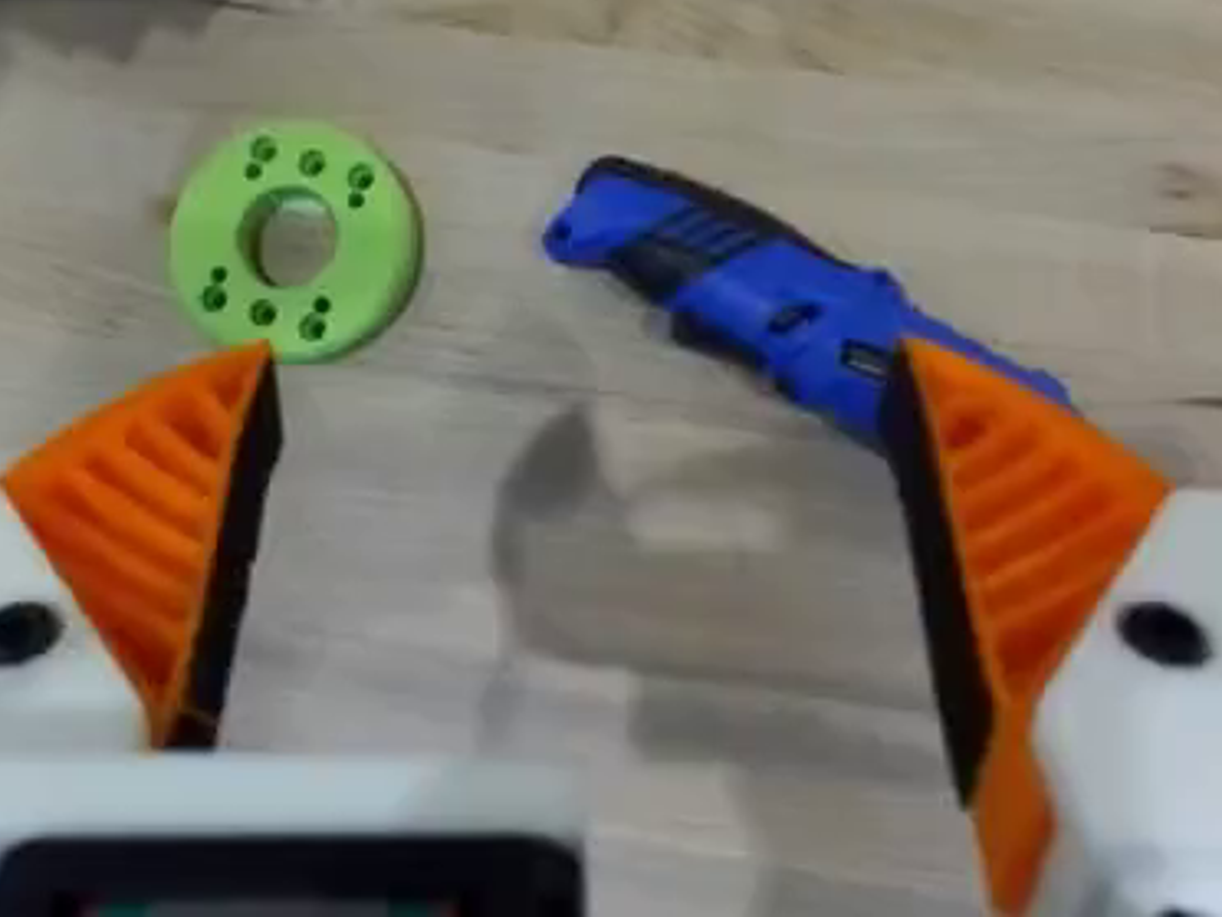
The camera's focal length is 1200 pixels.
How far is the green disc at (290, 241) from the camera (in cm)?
44.4
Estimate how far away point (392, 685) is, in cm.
43.0
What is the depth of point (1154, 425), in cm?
42.4
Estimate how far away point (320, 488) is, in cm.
44.2
